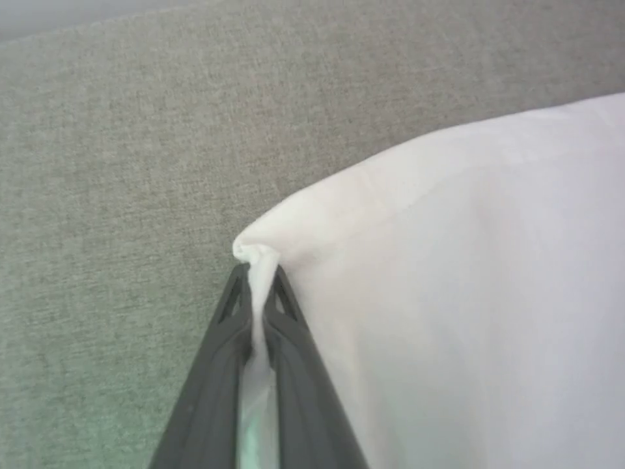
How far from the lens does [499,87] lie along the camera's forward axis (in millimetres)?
151

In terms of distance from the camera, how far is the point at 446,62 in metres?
0.151

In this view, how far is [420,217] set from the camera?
0.397ft

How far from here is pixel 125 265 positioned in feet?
0.384

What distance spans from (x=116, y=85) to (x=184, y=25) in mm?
44

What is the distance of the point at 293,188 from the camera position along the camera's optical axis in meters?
0.130

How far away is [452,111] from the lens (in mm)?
146

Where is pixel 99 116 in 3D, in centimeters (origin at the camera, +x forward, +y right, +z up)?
(12.6, -9.2, 5.1)

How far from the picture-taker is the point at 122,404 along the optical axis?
0.361 ft

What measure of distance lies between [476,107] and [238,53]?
0.109 metres

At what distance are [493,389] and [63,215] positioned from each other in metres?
0.173

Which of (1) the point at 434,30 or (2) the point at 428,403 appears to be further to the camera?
(1) the point at 434,30

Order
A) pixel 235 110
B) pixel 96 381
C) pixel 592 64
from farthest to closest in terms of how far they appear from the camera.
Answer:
pixel 592 64 → pixel 235 110 → pixel 96 381

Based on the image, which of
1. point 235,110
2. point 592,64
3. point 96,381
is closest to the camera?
point 96,381

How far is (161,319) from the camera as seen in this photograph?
0.116 m

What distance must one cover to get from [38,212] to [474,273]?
173 millimetres

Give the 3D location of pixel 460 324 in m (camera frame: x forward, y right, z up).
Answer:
(0.121, 0.052, -0.032)

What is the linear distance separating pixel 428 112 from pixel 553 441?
0.130 metres

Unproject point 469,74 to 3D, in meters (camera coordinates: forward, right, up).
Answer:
(0.151, 0.071, 0.072)

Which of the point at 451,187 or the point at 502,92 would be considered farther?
the point at 502,92

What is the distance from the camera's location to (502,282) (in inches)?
5.04

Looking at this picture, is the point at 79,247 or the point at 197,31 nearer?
the point at 79,247

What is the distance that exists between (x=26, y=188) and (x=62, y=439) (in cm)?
9.9
